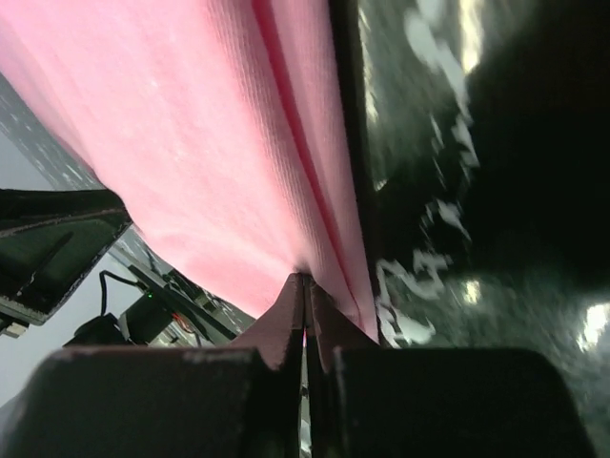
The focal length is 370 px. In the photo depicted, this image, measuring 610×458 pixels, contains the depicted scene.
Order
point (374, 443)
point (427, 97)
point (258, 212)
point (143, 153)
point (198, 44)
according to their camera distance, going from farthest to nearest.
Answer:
point (143, 153) > point (258, 212) > point (198, 44) > point (427, 97) > point (374, 443)

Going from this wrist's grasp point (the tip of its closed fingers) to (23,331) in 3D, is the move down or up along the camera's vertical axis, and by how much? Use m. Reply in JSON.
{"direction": "down", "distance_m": 0.042}

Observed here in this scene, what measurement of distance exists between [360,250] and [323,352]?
0.153 ft

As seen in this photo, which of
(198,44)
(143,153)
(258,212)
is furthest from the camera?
(143,153)

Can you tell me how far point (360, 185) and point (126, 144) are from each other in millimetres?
131

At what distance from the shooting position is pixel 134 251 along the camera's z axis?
1.623 ft

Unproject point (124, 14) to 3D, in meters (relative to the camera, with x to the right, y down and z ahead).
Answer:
(-0.052, -0.062, 0.105)

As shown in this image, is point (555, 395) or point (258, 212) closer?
point (555, 395)

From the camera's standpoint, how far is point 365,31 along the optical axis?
66 millimetres

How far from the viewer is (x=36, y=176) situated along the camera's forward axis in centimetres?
65.9

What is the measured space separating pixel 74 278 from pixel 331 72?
0.241 metres

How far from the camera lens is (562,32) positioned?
0.159ft

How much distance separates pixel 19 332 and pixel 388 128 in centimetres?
26.3

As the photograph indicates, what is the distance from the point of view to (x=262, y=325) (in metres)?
0.091

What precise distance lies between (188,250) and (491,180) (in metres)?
0.173

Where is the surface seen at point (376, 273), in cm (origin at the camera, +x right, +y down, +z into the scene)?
(2.2, 1.3, 12.0)

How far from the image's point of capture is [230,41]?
0.083 meters

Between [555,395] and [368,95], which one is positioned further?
[368,95]

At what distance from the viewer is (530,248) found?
0.243 feet

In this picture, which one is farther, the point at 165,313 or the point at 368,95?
the point at 165,313

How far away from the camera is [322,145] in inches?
3.58

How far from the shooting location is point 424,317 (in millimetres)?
118

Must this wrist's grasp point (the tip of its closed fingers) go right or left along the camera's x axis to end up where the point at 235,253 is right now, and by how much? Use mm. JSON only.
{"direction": "left", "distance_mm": 31}

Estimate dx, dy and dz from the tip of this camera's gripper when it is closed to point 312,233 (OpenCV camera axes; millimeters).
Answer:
(3, -19, -36)

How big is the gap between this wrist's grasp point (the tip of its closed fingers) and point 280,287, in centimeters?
2.0

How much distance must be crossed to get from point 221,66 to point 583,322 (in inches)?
3.92

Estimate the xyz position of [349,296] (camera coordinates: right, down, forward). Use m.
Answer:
(0.014, 0.022, 0.129)
